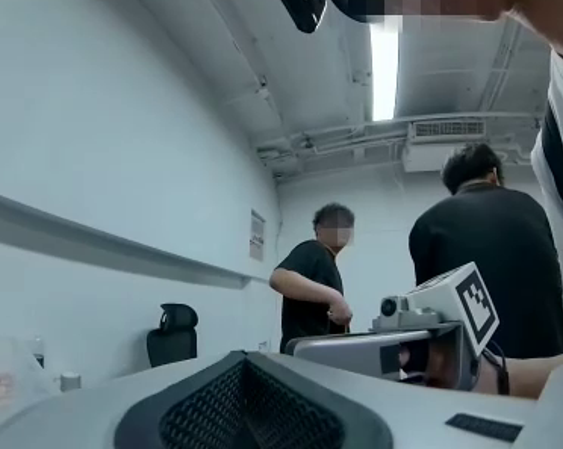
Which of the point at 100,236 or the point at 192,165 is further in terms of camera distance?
the point at 192,165

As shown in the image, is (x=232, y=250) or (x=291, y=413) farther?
(x=232, y=250)

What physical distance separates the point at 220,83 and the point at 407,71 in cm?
175.3

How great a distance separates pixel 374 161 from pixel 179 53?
261.5 centimetres

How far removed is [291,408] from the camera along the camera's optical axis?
0.230ft

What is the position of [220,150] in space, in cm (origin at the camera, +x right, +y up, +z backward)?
(-53.4, 67.5, -196.7)

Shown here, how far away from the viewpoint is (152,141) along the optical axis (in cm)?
122.0

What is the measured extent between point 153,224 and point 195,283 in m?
0.69

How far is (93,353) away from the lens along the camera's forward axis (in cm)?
82.0

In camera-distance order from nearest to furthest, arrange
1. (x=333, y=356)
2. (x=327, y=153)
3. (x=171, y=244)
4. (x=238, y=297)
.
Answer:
(x=333, y=356) < (x=171, y=244) < (x=238, y=297) < (x=327, y=153)

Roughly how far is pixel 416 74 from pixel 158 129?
2324 mm

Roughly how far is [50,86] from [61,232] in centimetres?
67.8

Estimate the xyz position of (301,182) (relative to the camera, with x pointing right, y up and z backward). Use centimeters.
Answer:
(29.6, 60.4, -328.0)

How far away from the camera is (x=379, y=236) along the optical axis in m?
2.80

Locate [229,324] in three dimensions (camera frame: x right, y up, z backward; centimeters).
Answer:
(-49.0, -97.7, -206.5)

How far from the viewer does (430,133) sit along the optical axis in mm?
2236

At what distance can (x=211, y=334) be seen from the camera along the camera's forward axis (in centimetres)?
177.7

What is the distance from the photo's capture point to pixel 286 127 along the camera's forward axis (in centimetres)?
249.7

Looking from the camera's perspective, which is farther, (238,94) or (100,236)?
(238,94)

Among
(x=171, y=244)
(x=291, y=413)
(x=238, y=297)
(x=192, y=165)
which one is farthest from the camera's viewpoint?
(x=238, y=297)

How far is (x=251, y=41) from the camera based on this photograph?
1.67m

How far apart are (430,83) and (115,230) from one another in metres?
2.90

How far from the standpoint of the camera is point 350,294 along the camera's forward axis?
2.69 meters
